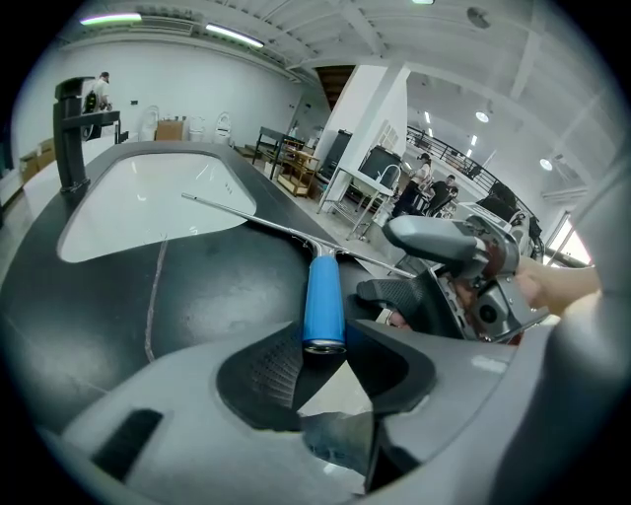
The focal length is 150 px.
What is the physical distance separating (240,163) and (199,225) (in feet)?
1.097

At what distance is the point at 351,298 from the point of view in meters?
0.165

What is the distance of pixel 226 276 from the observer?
0.120 metres

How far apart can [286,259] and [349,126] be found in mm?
3563

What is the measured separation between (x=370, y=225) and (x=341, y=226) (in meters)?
0.446

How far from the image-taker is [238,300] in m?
0.109

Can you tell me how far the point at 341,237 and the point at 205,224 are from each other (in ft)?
6.414

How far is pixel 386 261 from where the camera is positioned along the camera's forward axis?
82.16 inches

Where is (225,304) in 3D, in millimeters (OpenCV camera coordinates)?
(-75, 43, 102)

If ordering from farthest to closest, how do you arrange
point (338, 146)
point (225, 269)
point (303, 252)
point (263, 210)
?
point (338, 146) → point (263, 210) → point (303, 252) → point (225, 269)

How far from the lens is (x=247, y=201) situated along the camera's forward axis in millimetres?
245

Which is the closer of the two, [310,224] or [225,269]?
[225,269]

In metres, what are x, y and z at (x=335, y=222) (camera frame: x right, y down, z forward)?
(0.248, -0.441, 2.336)

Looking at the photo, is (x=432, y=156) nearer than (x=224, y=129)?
No

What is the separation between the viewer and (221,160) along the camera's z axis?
0.363 meters

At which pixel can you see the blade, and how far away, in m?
(247,217), 0.189 m

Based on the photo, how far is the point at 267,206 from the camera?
0.249m

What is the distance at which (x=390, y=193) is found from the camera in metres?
1.895

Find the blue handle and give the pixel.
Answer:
[323, 297]
